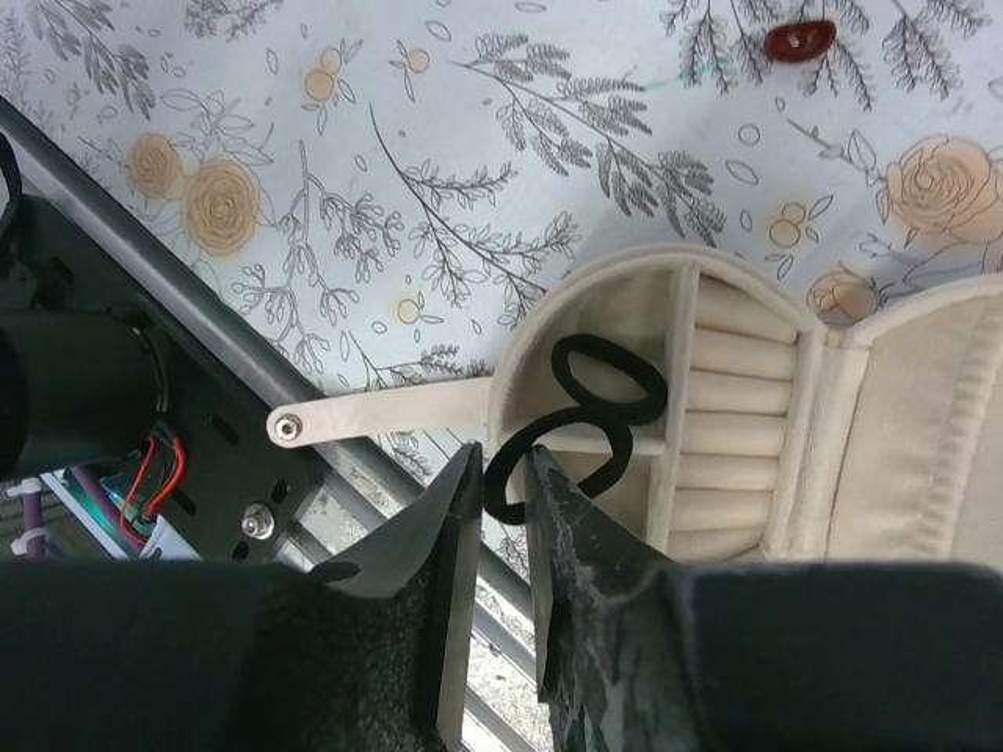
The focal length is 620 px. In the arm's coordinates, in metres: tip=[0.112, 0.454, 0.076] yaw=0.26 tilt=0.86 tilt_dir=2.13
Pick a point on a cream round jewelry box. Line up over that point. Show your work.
Cream round jewelry box: pixel (806, 439)
Spot straight below the gripper: (514, 454)
Gap right in the picture ≈ 0.072 m
Gap up in the picture ≈ 0.002 m
Picture right, in the arm's axes = (cos(yaw), sin(yaw)) = (cos(0.26), sin(0.26)) = (0.966, 0.257)
Picture up, in the arm's axes = (-sin(yaw), cos(yaw)) = (-0.257, 0.966)
Move = gap right × picture right + gap up × picture up = 0.072 × (0.966, 0.257) + 0.002 × (-0.257, 0.966) = (0.069, 0.020) m
Target = tip + move = (0.112, 0.454) + (0.069, 0.020) = (0.181, 0.474) m
Distance to move = √(0.069² + 0.020²) = 0.072 m
Already lined up (within 0.02 m)? 0.072 ≥ 0.02, so no
